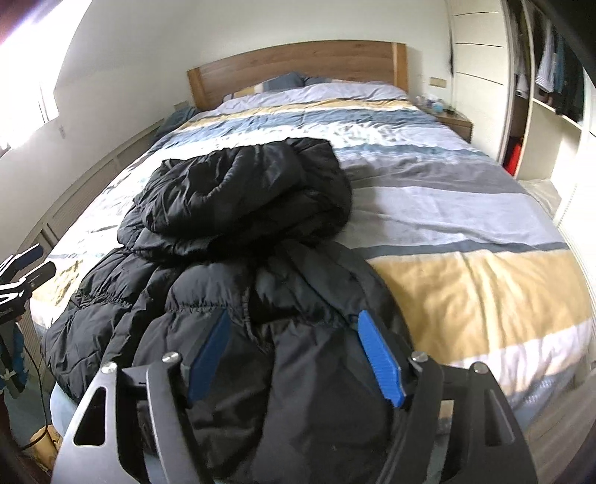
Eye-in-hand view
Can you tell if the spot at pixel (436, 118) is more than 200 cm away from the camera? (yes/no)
No.
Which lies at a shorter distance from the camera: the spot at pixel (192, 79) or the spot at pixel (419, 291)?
The spot at pixel (419, 291).
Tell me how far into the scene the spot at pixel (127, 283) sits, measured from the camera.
27.9 cm.
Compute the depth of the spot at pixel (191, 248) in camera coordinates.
28.0 cm.
